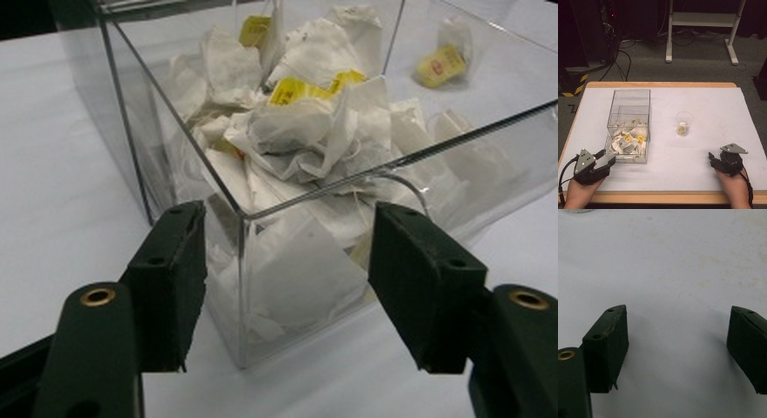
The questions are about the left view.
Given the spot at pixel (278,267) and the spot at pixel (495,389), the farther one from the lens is the spot at pixel (278,267).
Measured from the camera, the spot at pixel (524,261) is 210 mm away.
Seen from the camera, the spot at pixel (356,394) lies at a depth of 154 mm.
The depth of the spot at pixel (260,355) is 154 mm.
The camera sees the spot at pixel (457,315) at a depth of 73 mm.
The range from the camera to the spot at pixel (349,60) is 201 mm.
